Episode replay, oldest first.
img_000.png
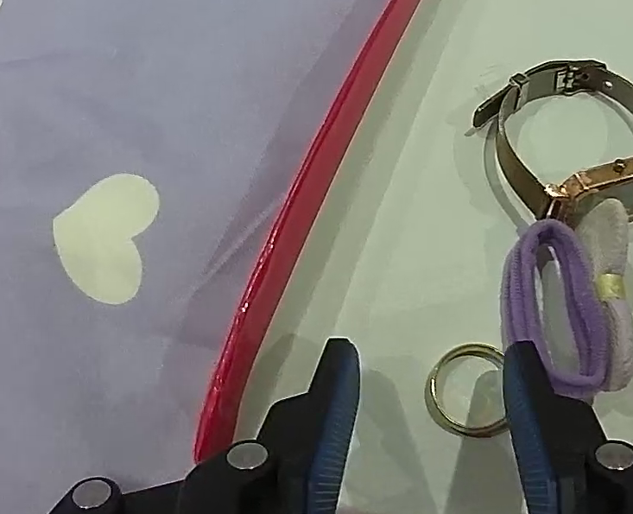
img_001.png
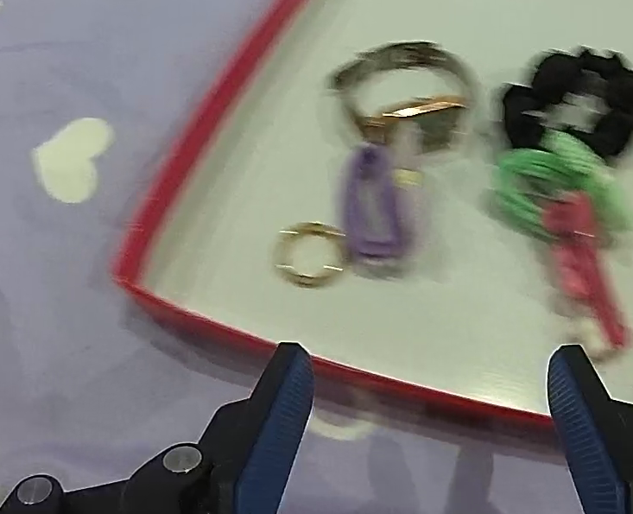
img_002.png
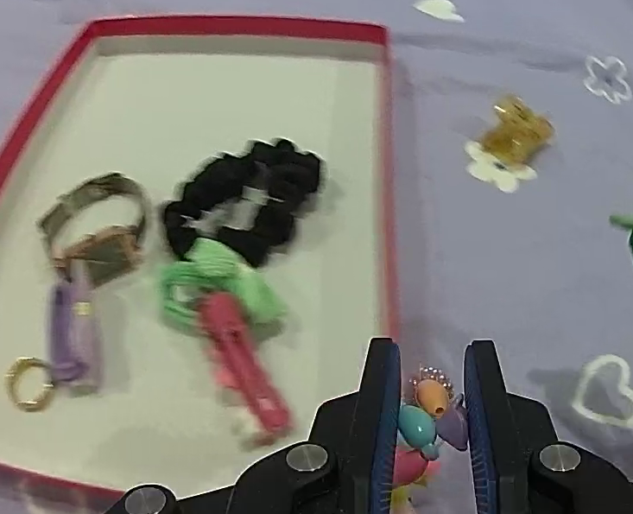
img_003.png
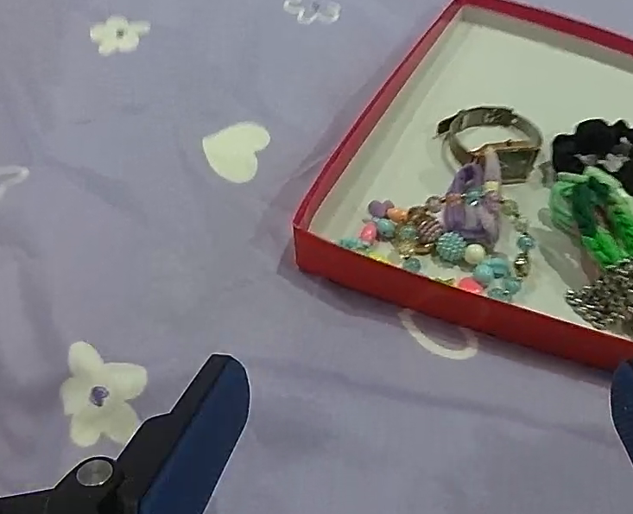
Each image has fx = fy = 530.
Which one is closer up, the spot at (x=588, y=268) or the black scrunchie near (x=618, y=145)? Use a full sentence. From the camera's viewpoint, the closer of the spot at (x=588, y=268) and the black scrunchie near (x=618, y=145) is the spot at (x=588, y=268).
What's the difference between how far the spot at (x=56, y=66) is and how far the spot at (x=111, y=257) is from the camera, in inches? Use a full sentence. The depth of the spot at (x=56, y=66) exceeds that of the spot at (x=111, y=257) by 3 in.
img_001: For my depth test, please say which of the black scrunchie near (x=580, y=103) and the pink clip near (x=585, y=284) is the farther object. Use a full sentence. When the black scrunchie near (x=580, y=103) and the pink clip near (x=585, y=284) are compared by camera distance, the farther is the black scrunchie.
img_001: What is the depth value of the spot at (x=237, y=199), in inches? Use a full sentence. Measured from the camera, the spot at (x=237, y=199) is 8 in away.
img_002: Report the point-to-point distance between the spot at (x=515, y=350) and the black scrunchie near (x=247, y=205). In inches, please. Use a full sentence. distance from the spot at (x=515, y=350) to the black scrunchie near (x=247, y=205) is roughly 6 in
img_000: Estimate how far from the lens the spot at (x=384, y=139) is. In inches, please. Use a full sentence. The distance from the camera to the spot at (x=384, y=139) is 6 in.
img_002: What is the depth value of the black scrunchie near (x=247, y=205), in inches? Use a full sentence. The range from the camera to the black scrunchie near (x=247, y=205) is 10 in.
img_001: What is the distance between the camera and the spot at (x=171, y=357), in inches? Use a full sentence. Relative to the camera, the spot at (x=171, y=357) sits at a depth of 7 in.
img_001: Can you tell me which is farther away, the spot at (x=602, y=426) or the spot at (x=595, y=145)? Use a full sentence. Comparing how far the spot at (x=602, y=426) and the spot at (x=595, y=145) are from the camera, the farther is the spot at (x=595, y=145).
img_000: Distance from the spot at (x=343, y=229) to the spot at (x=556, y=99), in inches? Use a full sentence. The segment joining the spot at (x=556, y=99) and the spot at (x=343, y=229) has a length of 3 in.
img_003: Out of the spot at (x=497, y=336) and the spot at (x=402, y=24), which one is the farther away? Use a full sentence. As for the spot at (x=497, y=336) and the spot at (x=402, y=24), the farther away is the spot at (x=402, y=24).
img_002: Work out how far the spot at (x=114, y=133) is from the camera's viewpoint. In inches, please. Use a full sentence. The distance between the lens and the spot at (x=114, y=133) is 12 in.
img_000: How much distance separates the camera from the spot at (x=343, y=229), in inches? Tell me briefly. The spot at (x=343, y=229) is at a depth of 6 in.
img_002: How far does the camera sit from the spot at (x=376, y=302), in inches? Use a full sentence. From the look of it, the spot at (x=376, y=302) is 9 in from the camera.
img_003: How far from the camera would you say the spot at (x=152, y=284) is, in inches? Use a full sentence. Relative to the camera, the spot at (x=152, y=284) sits at a depth of 9 in.
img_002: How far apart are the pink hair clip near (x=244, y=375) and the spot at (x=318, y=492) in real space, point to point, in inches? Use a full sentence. The distance from the pink hair clip near (x=244, y=375) to the spot at (x=318, y=492) is 5 in.
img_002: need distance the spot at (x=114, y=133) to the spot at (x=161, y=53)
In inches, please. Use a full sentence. Between the spot at (x=114, y=133) and the spot at (x=161, y=53), the distance is 3 in.
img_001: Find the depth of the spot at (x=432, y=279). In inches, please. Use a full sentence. Along the camera's viewing axis, the spot at (x=432, y=279) is 7 in out.
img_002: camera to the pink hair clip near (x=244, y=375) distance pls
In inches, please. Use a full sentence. The pink hair clip near (x=244, y=375) sits 8 in from the camera.
